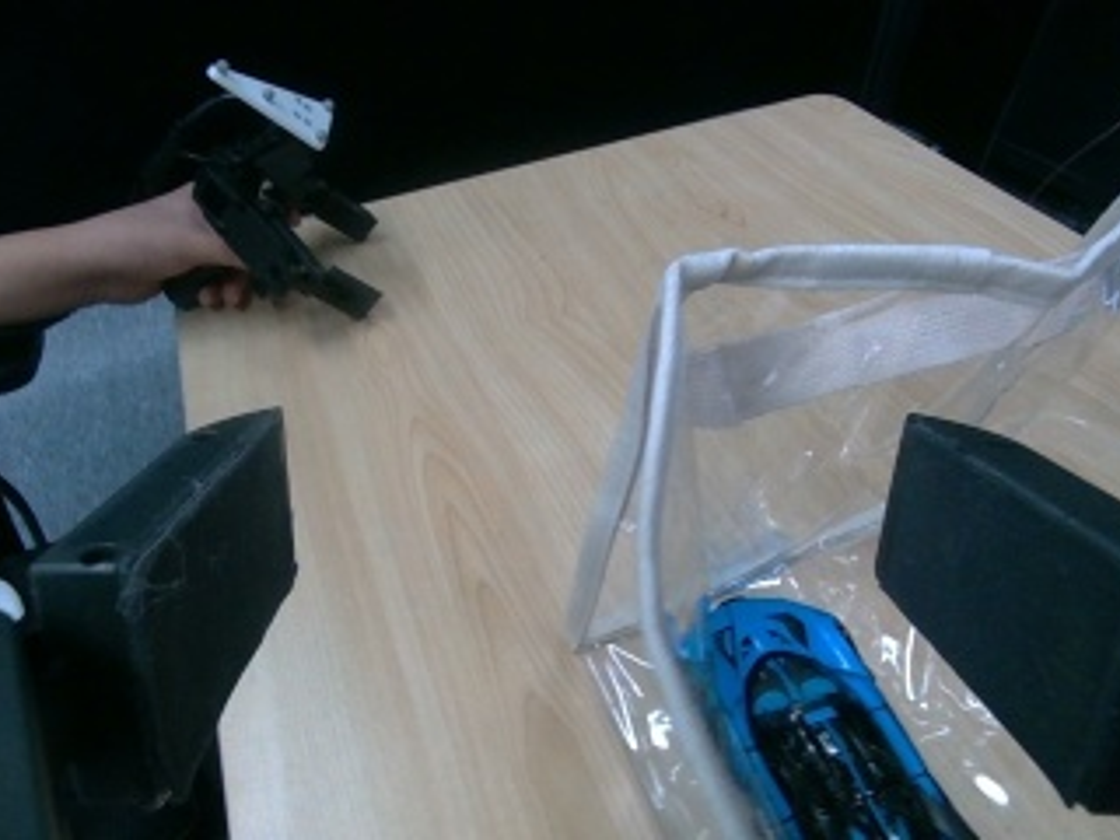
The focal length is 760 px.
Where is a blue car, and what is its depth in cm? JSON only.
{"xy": [803, 712], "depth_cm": 28.0}
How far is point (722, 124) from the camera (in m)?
0.664
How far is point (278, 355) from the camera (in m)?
0.487
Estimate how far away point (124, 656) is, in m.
0.063
